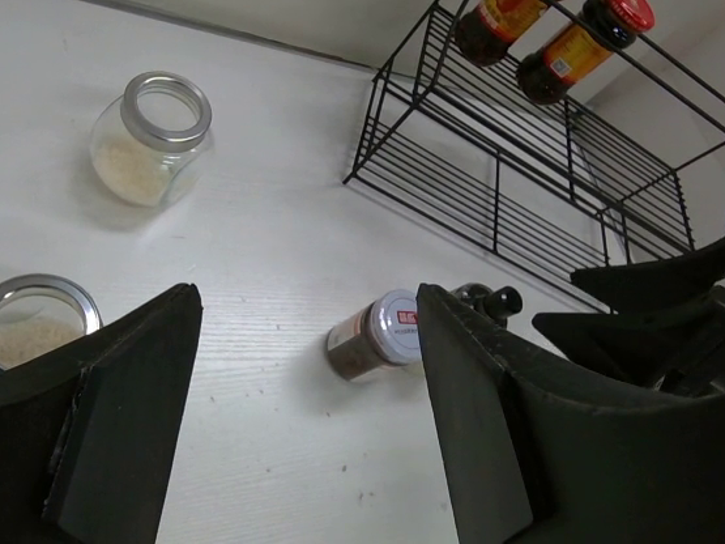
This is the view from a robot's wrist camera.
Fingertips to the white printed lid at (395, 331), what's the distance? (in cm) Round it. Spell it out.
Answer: Twenty-eight centimetres.
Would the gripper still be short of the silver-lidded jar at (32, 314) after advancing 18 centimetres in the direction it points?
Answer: Nope.
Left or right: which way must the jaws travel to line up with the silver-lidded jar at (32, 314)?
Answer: Left.
